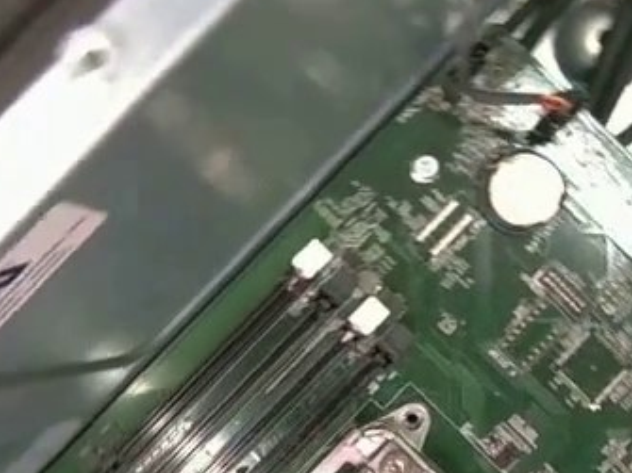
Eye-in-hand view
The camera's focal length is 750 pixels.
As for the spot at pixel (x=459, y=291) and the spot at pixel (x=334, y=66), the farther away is the spot at pixel (x=459, y=291).
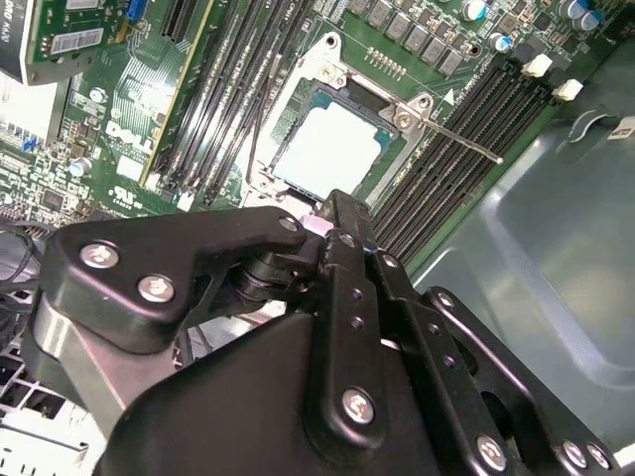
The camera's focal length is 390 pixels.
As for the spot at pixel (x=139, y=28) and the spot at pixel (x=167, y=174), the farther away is the spot at pixel (x=167, y=174).
